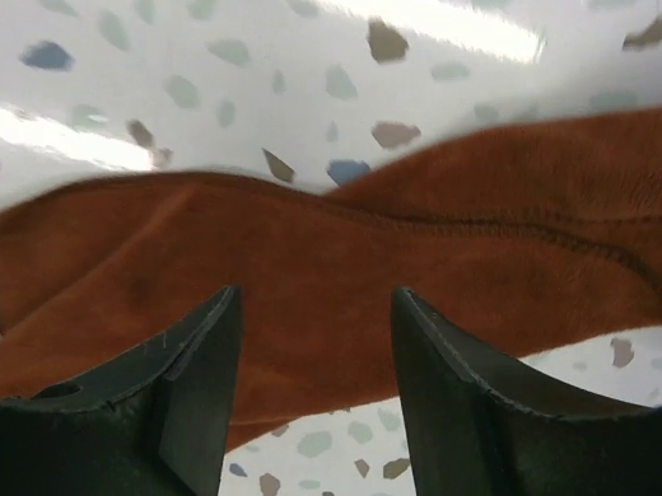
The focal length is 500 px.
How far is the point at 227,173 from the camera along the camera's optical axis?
0.732 feet

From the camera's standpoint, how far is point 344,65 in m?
0.209

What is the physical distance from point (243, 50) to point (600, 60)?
15.1 cm

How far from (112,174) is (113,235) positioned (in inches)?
1.11

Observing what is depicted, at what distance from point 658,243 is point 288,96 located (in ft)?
0.611

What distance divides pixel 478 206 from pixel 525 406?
17.4cm

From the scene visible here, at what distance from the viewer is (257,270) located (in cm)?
23.5

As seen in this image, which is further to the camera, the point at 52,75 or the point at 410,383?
the point at 52,75

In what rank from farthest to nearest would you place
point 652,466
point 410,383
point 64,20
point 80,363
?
point 80,363
point 64,20
point 410,383
point 652,466

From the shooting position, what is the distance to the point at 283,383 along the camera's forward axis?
254mm

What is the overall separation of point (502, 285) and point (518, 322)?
0.072 feet

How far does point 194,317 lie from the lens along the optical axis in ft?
0.379

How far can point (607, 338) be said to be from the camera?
0.860ft

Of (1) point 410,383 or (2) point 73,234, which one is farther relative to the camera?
(2) point 73,234

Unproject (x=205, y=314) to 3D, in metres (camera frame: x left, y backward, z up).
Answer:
(0.029, -0.116, -0.015)

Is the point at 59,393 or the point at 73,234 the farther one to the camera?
the point at 73,234

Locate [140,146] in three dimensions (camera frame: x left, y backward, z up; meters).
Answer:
(0.084, -0.217, 0.045)

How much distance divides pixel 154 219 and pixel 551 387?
0.188m

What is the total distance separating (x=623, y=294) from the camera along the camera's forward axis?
24.5cm

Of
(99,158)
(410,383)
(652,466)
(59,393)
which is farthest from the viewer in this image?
(99,158)

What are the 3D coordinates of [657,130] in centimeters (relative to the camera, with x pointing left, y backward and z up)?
(-14.1, -21.6, 5.1)

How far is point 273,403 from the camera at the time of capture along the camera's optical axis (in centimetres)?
25.6

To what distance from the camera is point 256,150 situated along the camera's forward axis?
220 mm
